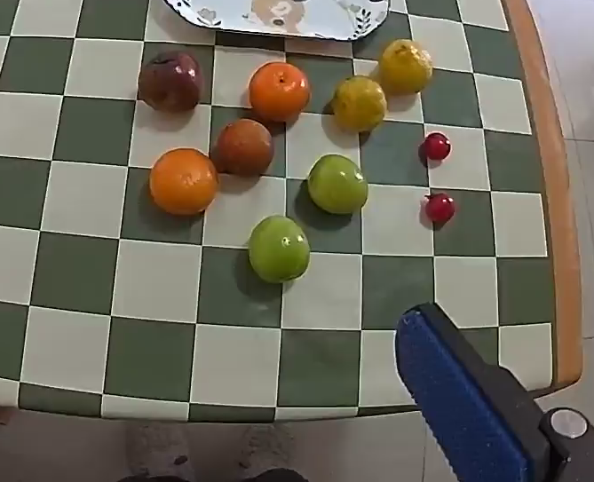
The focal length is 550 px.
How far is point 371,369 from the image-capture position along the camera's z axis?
525 mm

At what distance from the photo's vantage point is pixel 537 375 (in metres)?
0.56

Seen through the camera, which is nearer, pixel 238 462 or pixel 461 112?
pixel 461 112

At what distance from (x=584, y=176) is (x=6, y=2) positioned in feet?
5.25

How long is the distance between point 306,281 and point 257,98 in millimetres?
188

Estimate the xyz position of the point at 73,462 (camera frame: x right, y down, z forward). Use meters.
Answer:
(-0.456, 0.505, 1.059)

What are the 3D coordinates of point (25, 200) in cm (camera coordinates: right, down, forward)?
(-26.8, -3.5, 49.2)

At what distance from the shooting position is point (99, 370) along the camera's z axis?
474mm

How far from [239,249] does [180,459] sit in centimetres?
71.8

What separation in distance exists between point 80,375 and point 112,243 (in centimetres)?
13.1

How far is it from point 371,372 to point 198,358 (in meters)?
0.17

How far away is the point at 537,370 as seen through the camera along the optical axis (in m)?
0.56

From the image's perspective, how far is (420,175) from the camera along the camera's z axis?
0.58 m

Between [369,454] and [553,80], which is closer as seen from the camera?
[369,454]

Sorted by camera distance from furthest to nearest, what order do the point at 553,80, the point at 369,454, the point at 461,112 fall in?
1. the point at 553,80
2. the point at 369,454
3. the point at 461,112

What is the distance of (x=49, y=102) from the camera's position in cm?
51.9

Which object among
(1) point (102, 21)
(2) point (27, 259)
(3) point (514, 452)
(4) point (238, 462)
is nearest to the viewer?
(3) point (514, 452)

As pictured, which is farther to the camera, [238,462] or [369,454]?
[369,454]

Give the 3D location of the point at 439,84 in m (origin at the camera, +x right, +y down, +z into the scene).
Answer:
(0.176, -0.177, 0.618)

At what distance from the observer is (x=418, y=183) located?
581 millimetres

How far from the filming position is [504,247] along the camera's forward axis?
58.5cm

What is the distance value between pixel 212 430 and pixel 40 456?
0.39 m

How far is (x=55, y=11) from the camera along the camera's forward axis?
54.4cm
